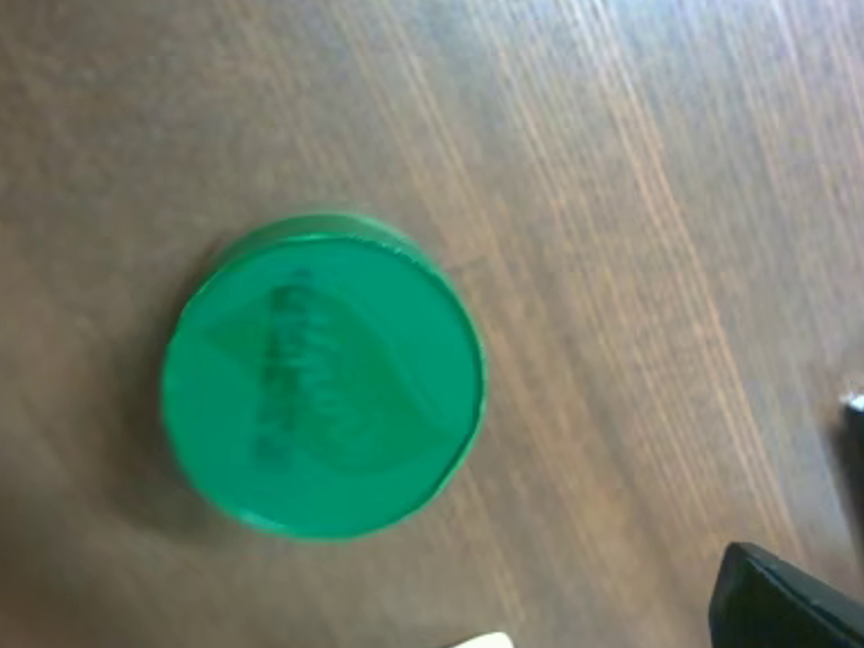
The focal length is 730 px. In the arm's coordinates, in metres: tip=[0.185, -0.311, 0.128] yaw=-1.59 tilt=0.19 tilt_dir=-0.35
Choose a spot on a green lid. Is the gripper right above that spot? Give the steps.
Green lid: pixel (325, 376)
Spot straight below the gripper: (323, 419)
Offset right in the picture ≈ 0.001 m
Offset up in the picture ≈ 0.009 m
Picture right, in the arm's axes = (cos(yaw), sin(yaw)) = (cos(-1.59), sin(-1.59)) = (-0.019, -1.000)
Picture up, in the arm's axes = (-sin(yaw), cos(yaw)) = (1.000, -0.019)
Move = offset right × picture right + offset up × picture up = 0.001 × (-0.019, -1.000) + 0.009 × (1.000, -0.019) = (0.009, -0.001) m
New position = tip + move = (0.185, -0.311) + (0.009, -0.001) = (0.194, -0.312) m
Distance to move = √(0.009² + (-0.001)²) = 0.009 m
Lined up (within 0.02 m)? 0.009 < 0.02, so yes
